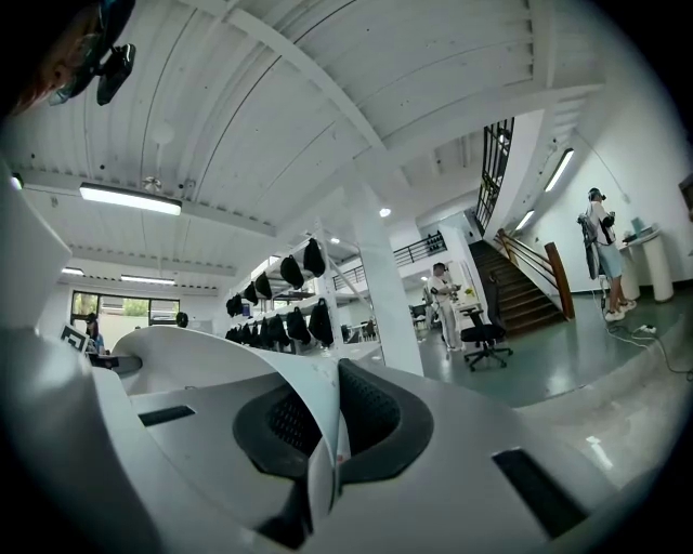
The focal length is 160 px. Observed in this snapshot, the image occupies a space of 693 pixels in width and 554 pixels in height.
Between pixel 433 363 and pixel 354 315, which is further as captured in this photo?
pixel 354 315

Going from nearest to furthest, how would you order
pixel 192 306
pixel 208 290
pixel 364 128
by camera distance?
1. pixel 364 128
2. pixel 192 306
3. pixel 208 290

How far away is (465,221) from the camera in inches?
250.09

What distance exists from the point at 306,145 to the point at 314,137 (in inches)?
4.23

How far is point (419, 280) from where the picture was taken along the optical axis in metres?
6.52

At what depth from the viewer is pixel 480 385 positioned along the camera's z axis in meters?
1.18

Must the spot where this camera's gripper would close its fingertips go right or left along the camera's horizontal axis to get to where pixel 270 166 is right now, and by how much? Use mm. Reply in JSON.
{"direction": "left", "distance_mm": 771}

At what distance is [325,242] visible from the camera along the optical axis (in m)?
1.06

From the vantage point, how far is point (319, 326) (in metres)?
0.92

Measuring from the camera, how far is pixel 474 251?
198.91 inches

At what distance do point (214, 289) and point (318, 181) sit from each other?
4558mm

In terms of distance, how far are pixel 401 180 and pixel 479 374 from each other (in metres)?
6.35

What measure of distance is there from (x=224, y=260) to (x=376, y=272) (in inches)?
126.60

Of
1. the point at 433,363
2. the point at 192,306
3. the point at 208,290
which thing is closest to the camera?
the point at 433,363

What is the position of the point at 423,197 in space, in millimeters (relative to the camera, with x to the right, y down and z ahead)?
(3424, -3480, 6204)

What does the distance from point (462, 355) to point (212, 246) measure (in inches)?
181.38

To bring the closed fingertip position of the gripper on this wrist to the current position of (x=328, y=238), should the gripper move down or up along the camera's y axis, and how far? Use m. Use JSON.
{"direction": "up", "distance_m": 0.345}

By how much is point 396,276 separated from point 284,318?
99.0cm

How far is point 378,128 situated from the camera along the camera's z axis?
124.8 centimetres

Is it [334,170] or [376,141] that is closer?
[376,141]

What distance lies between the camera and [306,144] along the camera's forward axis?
131.5 cm

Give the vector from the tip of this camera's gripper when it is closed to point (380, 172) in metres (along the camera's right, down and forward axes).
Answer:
(0.389, -1.160, 1.409)

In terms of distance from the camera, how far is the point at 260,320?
1468 millimetres

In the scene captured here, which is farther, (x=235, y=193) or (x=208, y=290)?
(x=208, y=290)

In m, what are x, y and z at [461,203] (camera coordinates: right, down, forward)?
(5.112, -3.242, 5.857)

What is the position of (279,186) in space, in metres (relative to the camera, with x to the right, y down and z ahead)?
(-0.771, -1.107, 1.749)

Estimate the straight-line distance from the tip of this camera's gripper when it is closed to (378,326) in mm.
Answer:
1226
